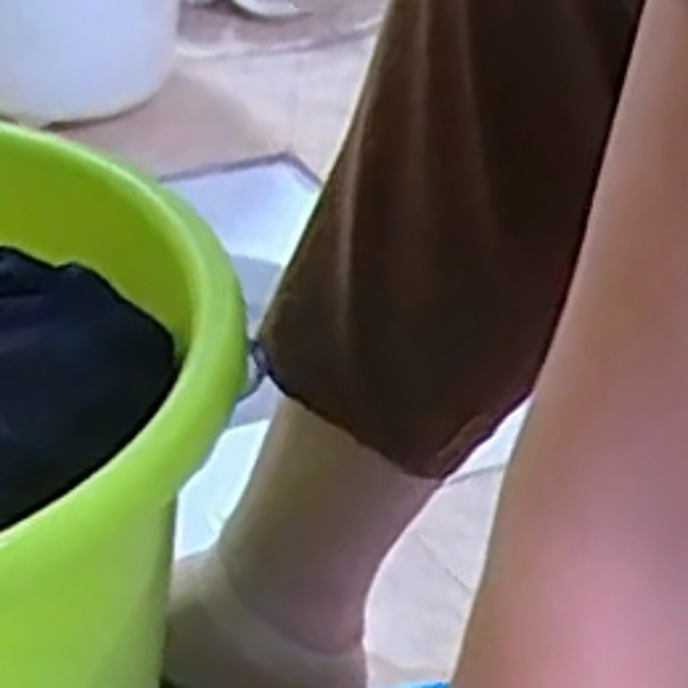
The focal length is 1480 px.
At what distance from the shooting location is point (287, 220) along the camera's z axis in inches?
49.73

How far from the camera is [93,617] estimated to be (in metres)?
0.434

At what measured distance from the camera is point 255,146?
4.142 ft

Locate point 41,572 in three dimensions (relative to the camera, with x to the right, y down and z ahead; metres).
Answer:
(-0.081, 0.061, 0.386)

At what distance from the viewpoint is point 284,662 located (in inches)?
26.45

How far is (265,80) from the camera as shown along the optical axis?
1358 millimetres

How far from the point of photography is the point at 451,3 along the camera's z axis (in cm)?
48.5

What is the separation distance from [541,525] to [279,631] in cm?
32.6

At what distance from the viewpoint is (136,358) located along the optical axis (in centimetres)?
50.7

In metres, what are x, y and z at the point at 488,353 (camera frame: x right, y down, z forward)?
(0.055, 0.004, 0.570)

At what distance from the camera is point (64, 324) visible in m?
0.493

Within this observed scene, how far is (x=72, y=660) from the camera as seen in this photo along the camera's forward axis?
1.434 ft

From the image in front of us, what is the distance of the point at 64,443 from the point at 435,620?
15.78 inches

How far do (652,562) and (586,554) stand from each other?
0.050 feet

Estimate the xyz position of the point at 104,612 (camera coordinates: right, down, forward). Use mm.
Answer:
(-72, 81, 439)
